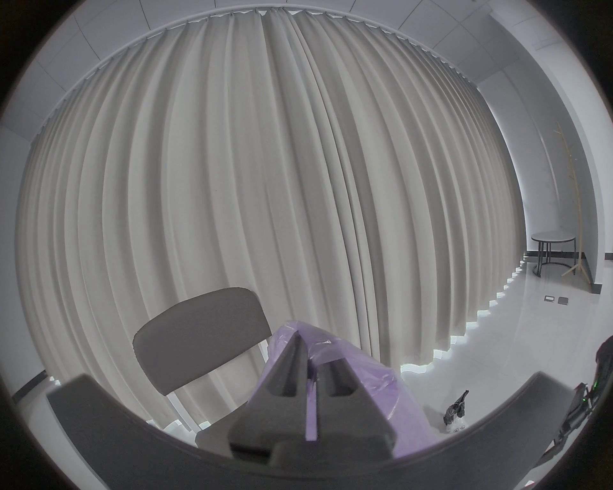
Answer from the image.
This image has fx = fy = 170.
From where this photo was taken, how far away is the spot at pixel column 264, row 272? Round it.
22 inches
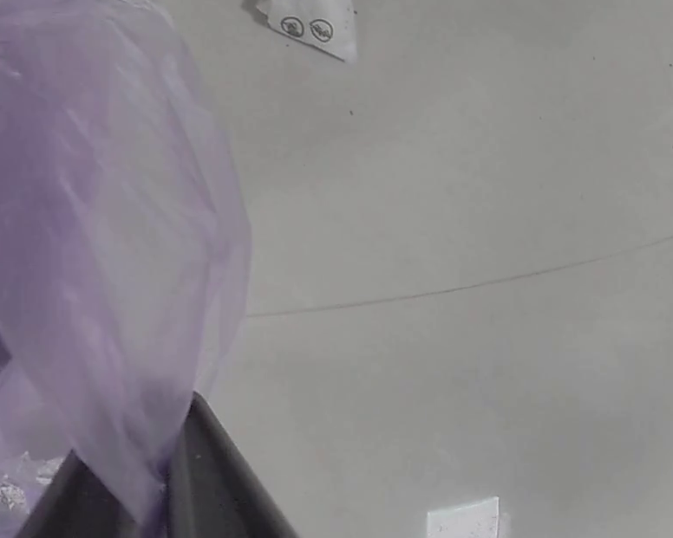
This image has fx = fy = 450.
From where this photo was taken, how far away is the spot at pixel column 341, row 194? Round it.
17 inches
